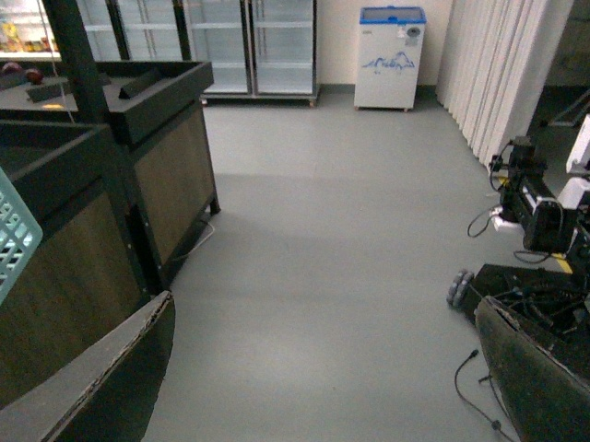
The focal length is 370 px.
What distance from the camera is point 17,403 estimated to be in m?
0.063

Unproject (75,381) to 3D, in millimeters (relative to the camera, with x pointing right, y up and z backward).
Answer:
(-40, -29, -67)

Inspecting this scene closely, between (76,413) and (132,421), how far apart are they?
2.1cm

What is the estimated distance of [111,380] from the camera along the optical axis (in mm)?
71

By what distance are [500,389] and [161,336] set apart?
0.085m

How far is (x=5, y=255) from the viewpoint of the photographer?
414 mm

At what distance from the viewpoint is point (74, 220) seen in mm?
857

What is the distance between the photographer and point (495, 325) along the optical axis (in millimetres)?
92

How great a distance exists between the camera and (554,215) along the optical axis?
0.860 metres

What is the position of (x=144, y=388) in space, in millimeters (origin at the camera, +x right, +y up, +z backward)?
(-34, -37, -83)

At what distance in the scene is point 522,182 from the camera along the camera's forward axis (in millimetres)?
1028

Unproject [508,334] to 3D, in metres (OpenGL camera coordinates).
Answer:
(0.051, -0.026, -0.087)

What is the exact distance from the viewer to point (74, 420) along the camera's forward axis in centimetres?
6.1

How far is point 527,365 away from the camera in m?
0.081
